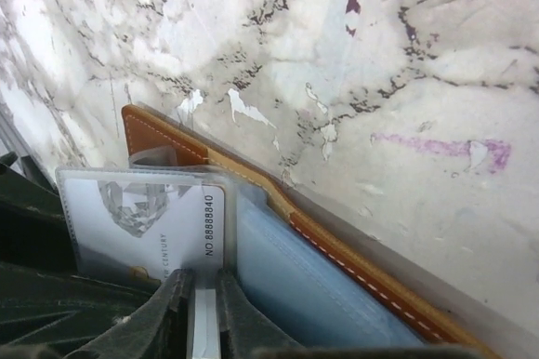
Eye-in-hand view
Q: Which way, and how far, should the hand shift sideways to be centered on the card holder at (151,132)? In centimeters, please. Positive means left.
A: +2.1
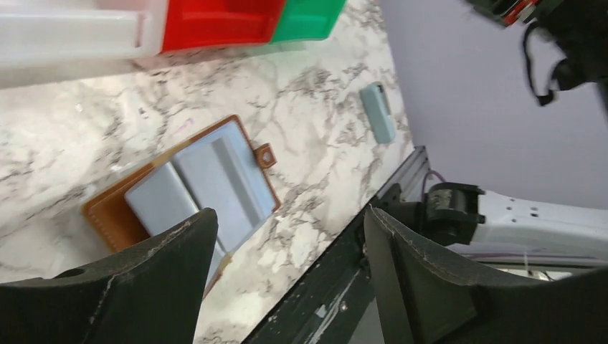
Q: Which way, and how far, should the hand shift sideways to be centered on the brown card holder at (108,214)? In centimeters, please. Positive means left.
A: +11.3
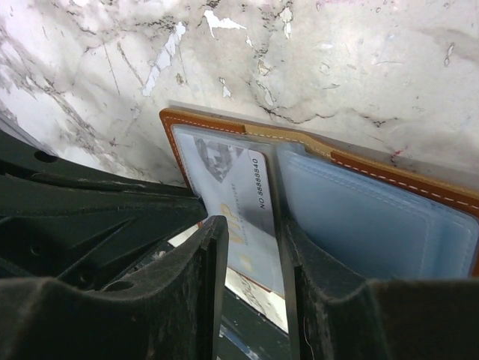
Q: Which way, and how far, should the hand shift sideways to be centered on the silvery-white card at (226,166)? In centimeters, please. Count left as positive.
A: +1.2
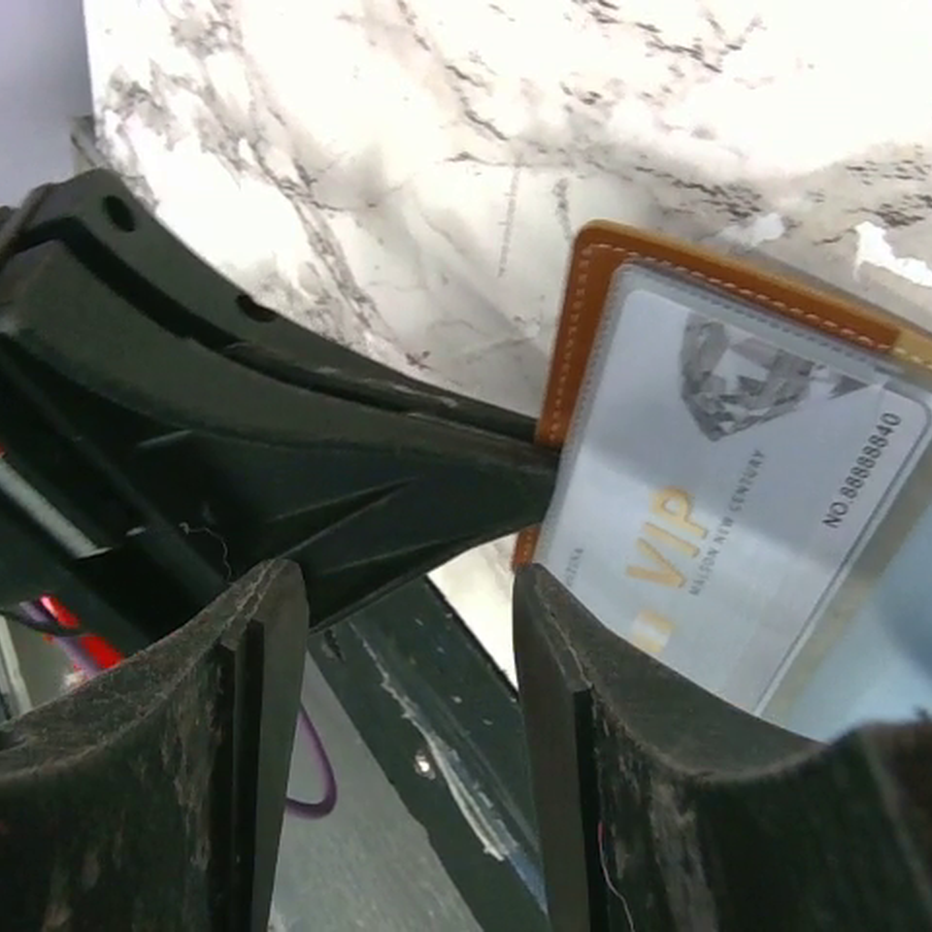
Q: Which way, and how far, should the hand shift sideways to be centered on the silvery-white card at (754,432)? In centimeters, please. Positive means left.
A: -6.2
